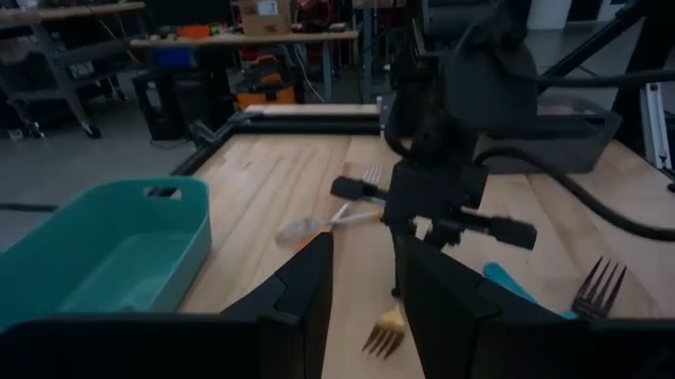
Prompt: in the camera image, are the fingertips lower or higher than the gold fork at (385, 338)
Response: higher

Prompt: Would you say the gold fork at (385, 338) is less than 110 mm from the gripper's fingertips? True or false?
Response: false

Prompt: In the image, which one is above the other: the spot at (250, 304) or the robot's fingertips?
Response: the robot's fingertips

